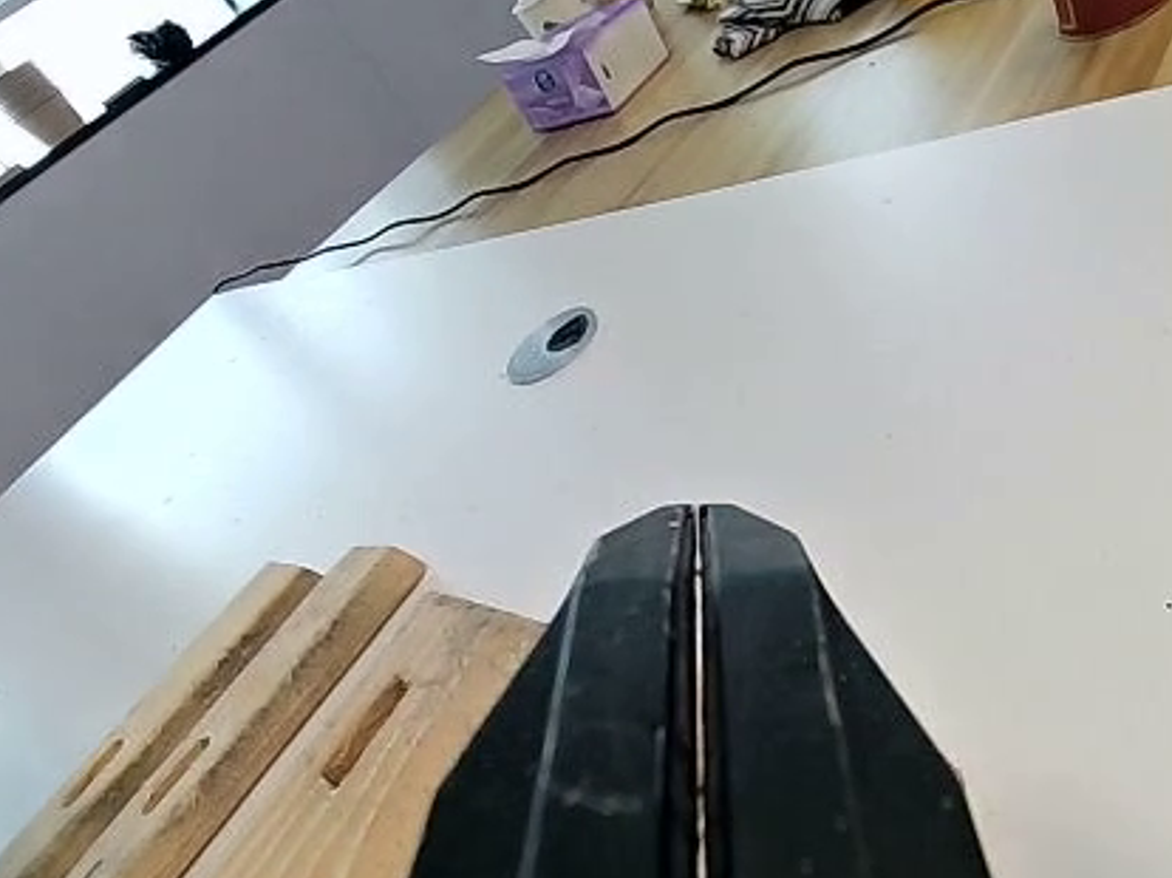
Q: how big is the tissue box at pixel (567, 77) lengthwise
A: I'd guess 151 mm.
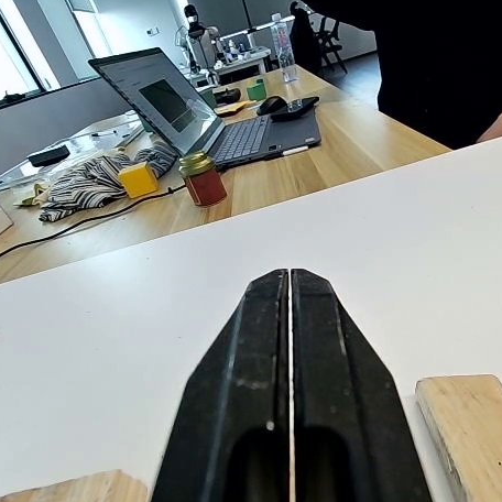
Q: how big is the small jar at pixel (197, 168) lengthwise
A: I'd guess 76 mm.
